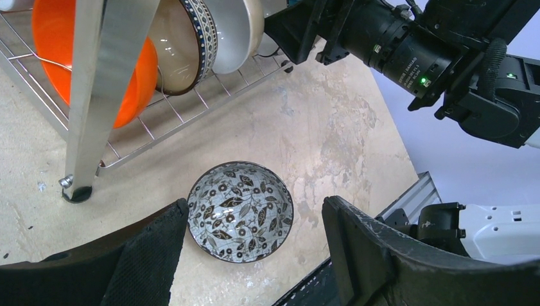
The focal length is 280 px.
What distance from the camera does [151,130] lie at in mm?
328

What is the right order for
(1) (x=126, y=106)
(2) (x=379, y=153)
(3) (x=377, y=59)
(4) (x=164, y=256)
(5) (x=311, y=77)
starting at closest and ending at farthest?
(4) (x=164, y=256) → (1) (x=126, y=106) → (3) (x=377, y=59) → (5) (x=311, y=77) → (2) (x=379, y=153)

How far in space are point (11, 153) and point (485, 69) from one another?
41.5 cm

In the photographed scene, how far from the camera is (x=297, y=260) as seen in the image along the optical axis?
1.290 feet

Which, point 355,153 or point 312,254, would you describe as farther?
point 355,153

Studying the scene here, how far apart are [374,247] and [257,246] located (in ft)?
0.813

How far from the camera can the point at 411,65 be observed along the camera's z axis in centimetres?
25.6

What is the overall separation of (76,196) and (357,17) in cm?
31.6

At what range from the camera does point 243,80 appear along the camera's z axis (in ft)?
1.437

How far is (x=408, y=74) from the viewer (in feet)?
0.858

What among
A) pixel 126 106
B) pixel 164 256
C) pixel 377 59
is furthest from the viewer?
pixel 377 59

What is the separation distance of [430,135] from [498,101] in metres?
0.488

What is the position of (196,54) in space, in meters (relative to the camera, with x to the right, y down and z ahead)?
(-0.072, -0.097, 0.274)

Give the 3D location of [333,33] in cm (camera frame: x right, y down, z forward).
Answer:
(6.5, -12.3, 28.2)

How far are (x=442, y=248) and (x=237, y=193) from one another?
0.304m

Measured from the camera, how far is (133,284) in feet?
0.301

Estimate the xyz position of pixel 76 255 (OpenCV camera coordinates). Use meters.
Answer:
(-0.053, 0.028, 0.076)

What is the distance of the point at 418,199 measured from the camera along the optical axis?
0.642 m

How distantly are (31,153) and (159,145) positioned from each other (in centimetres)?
11.5

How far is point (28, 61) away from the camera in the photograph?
0.277 meters

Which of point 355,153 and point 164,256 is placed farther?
point 355,153

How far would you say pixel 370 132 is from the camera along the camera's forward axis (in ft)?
2.011

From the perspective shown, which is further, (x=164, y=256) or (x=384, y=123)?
(x=384, y=123)
